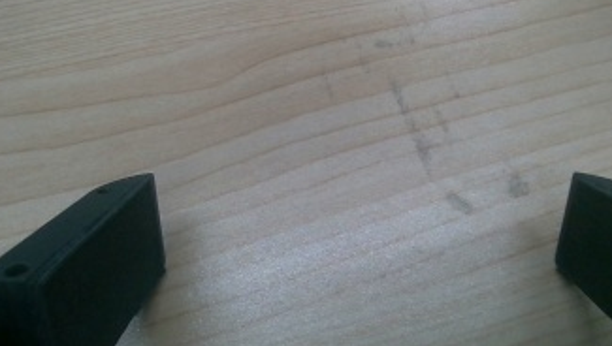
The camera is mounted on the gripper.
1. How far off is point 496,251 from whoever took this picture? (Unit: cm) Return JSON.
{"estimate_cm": 10.5}
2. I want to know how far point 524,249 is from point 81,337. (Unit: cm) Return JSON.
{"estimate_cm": 10.1}
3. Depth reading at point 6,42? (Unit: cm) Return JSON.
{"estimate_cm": 13.7}
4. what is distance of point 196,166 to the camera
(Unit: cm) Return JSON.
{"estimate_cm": 11.8}
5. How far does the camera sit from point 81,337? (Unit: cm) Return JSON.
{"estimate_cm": 6.4}
